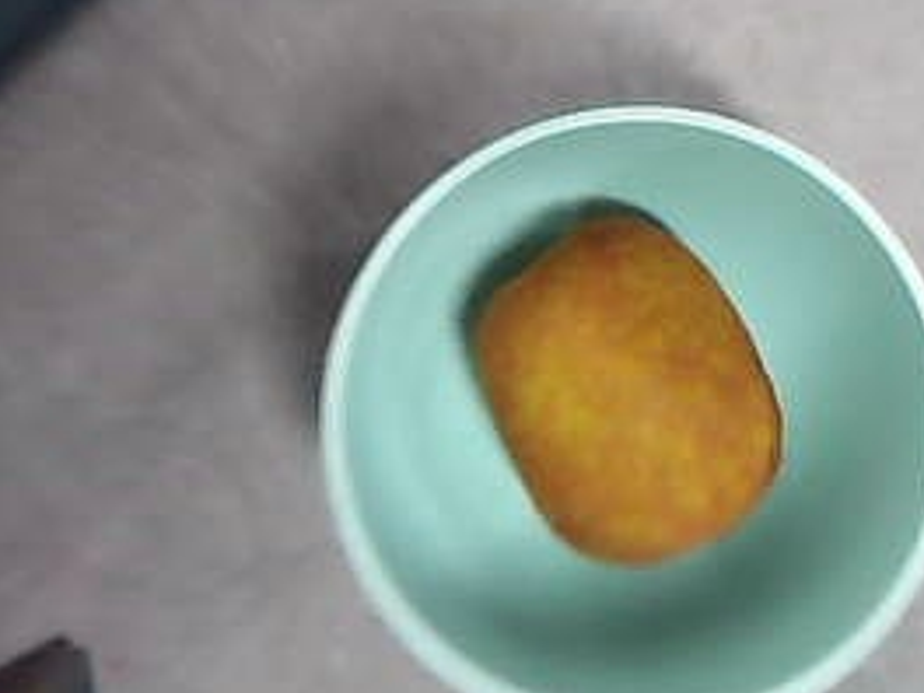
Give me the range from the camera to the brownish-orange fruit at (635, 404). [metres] roughly 0.313 metres
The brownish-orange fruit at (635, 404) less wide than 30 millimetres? no
